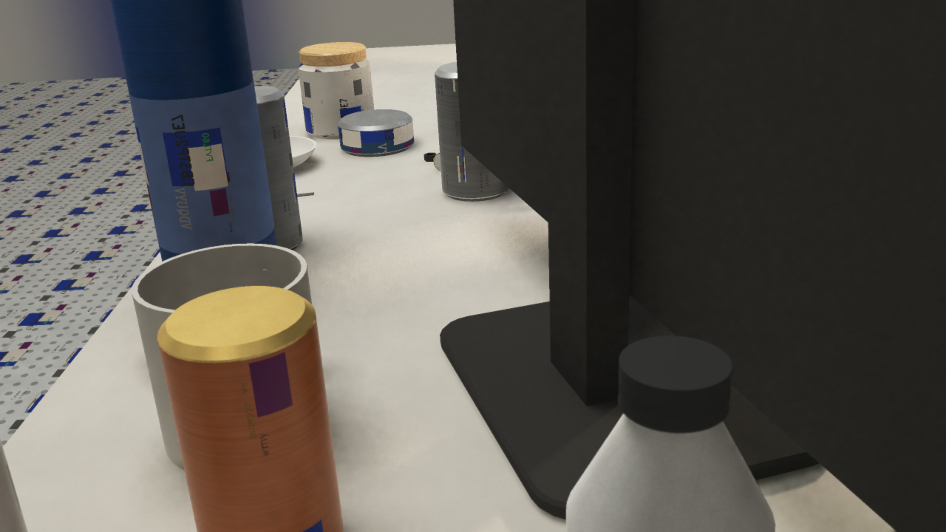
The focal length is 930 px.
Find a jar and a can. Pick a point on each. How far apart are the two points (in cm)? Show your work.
Jar: at (333, 85), depth ≈ 108.2 cm
Can: at (376, 132), depth ≈ 102.1 cm
Gap in the image plane ≈ 8.5 cm
Depth gap = 108.2 - 102.1 = 6.1 cm
Straight-line distance = √(gap in the image plane² + depth gap²) = √(8.5² + 6.1²) = 10.5 cm
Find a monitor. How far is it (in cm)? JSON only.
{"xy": [720, 228], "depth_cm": 40.2}
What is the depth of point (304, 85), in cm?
109.7
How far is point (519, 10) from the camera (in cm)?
60.2
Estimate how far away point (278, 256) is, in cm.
53.1
